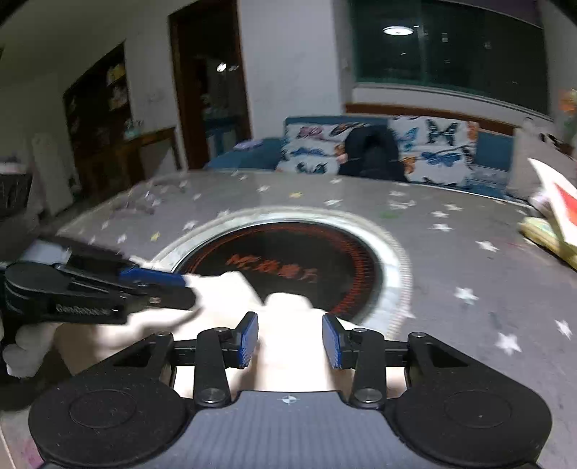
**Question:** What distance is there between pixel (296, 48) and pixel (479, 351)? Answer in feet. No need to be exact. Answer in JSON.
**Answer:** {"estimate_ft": 7}

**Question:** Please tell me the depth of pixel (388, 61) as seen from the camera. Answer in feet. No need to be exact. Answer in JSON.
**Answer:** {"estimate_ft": 6}

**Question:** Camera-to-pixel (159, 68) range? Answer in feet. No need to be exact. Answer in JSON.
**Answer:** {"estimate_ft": 7}

